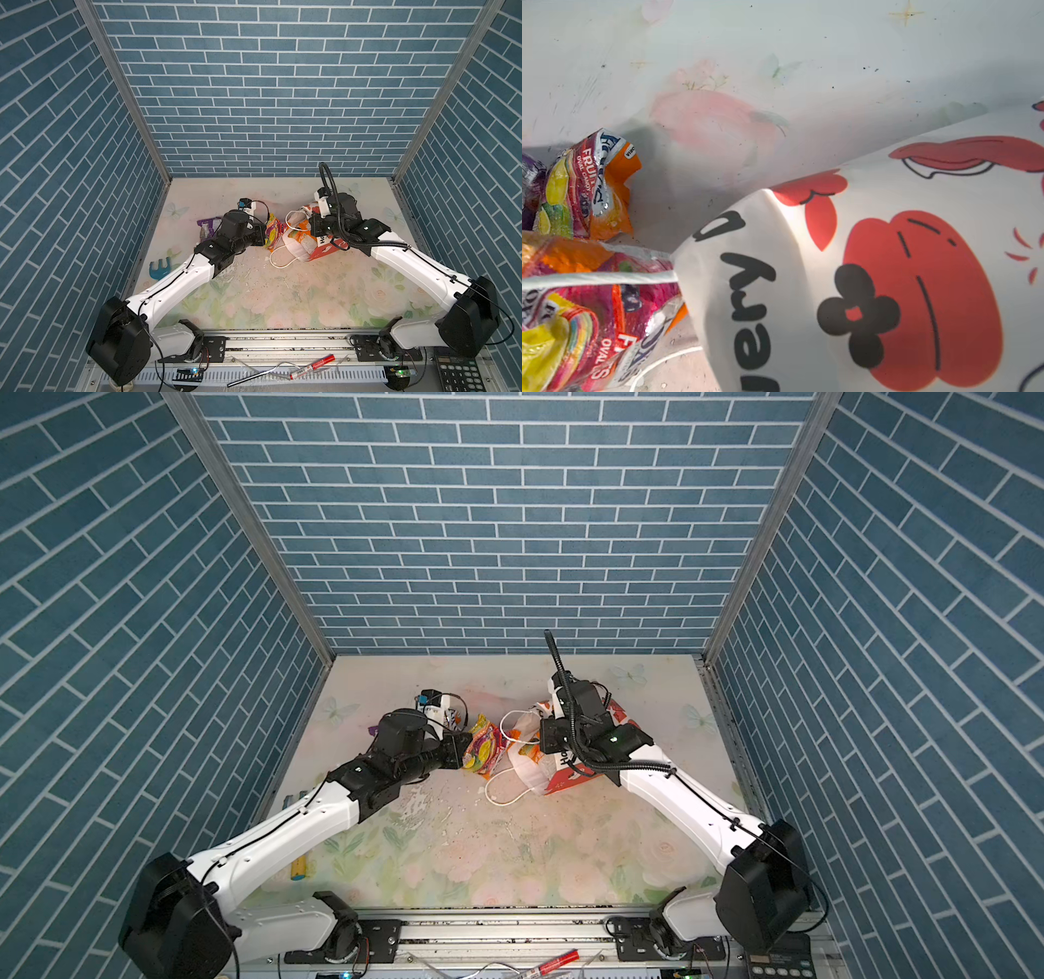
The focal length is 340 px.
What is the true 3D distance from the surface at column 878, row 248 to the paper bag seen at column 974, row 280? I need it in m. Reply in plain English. Approximately 0.030 m.
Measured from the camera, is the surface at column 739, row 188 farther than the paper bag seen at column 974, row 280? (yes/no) yes
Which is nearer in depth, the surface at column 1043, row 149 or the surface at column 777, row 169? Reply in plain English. The surface at column 1043, row 149 is closer.
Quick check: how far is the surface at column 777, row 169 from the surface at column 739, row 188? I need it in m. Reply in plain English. My estimate is 0.042 m.
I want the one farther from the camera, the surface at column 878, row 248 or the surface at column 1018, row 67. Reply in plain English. The surface at column 1018, row 67 is farther.
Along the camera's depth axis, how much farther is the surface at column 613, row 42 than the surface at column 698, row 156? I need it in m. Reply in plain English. 0.107 m more distance.
